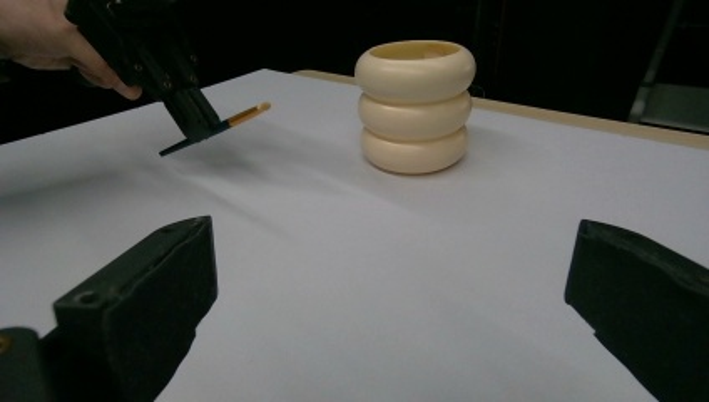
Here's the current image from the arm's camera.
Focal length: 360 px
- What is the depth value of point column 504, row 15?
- 1.582m
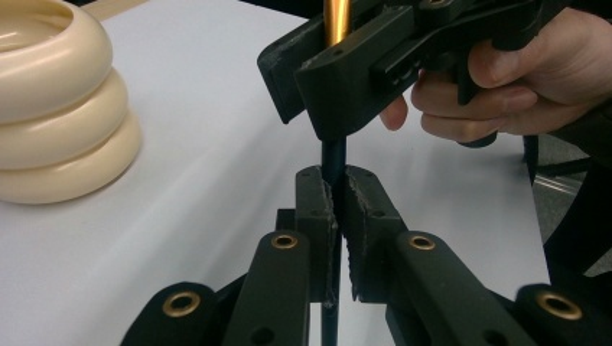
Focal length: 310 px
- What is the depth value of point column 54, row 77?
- 0.157m
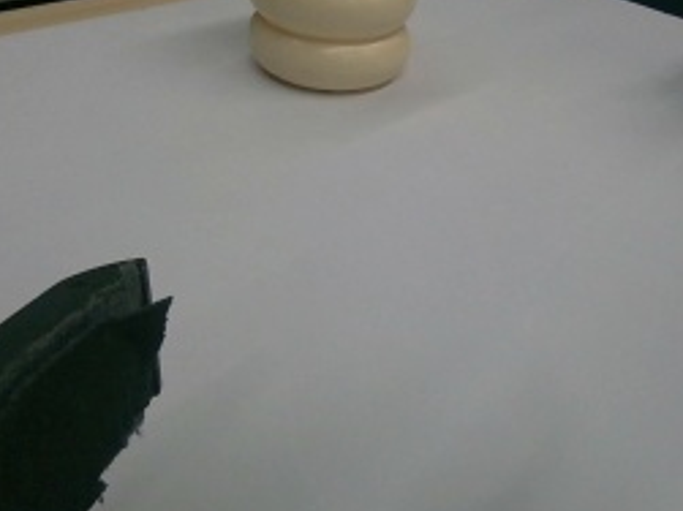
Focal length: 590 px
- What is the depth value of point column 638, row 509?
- 0.172m
